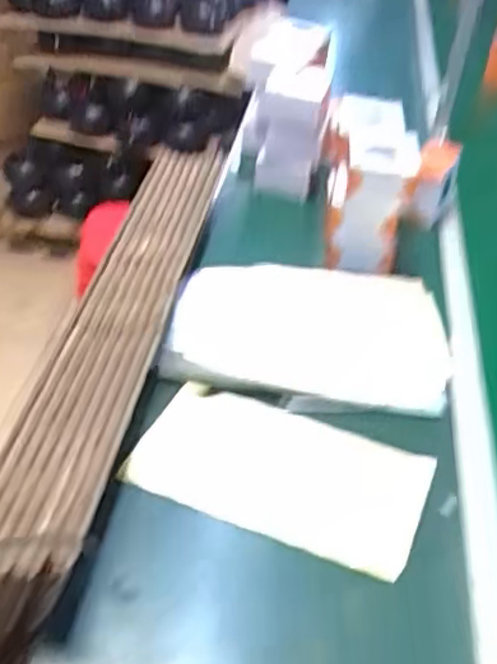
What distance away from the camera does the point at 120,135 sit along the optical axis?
2039 mm

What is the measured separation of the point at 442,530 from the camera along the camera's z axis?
809 mm

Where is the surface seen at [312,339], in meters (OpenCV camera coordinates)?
(0.092, 0.011, 1.125)

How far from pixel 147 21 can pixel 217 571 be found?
1564 mm

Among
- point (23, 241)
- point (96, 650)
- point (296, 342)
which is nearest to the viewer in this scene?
point (96, 650)

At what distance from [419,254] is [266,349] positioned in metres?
0.257

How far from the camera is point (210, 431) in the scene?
2.950ft

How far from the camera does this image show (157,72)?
202.8 centimetres

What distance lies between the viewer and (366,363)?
1.127m

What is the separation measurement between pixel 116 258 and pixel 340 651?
57.7cm

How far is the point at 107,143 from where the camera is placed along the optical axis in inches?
82.94

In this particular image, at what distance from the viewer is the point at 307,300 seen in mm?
1104

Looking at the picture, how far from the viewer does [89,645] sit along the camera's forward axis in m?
0.690

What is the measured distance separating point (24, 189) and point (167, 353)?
1395 mm

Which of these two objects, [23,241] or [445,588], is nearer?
[445,588]

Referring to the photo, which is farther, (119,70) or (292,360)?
(119,70)

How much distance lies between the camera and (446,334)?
1.096 meters

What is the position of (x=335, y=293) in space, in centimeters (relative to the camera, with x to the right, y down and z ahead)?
(12.2, -5.3, 109.7)

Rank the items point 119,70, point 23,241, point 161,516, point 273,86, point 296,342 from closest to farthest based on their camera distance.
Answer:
point 161,516 → point 296,342 → point 273,86 → point 119,70 → point 23,241

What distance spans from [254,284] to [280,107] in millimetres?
375

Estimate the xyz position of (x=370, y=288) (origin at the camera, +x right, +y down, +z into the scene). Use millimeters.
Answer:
(170, -60, 1096)

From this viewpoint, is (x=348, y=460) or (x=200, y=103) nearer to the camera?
(x=348, y=460)

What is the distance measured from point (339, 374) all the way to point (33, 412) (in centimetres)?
47.5
